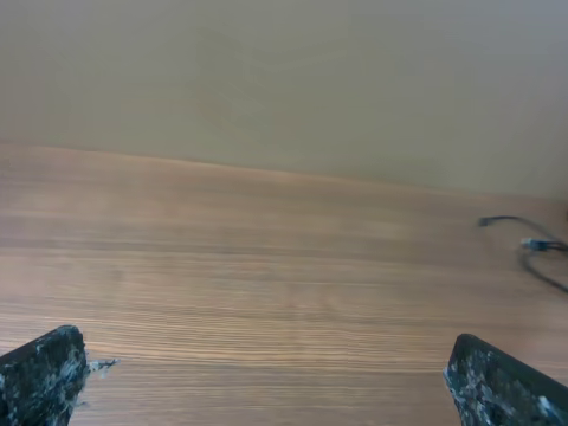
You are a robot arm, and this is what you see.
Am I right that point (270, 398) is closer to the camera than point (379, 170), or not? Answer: Yep
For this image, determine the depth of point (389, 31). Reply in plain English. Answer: Somewhere near 0.541m.
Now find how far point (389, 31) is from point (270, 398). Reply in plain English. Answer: Estimated: 0.497m.
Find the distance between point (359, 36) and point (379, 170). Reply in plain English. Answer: About 0.218m.
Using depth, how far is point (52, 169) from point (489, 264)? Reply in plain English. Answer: Roughly 0.584m in a straight line.
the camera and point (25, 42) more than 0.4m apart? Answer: Yep
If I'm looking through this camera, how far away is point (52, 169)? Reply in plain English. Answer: It's 0.511m away.
